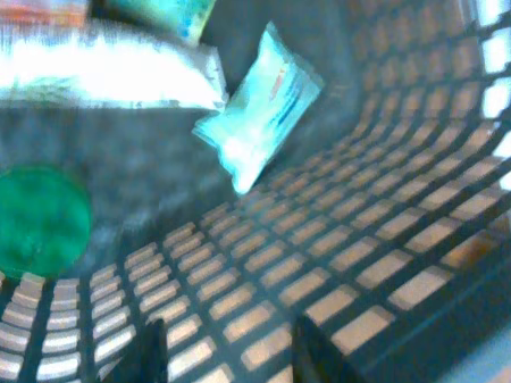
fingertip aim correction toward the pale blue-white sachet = Right: 23 mm, up: 8 mm.
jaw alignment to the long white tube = Left: 111 mm, up: 50 mm.
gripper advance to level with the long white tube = 186 mm.
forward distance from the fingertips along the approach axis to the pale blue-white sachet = 249 mm.
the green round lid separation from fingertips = 193 mm.
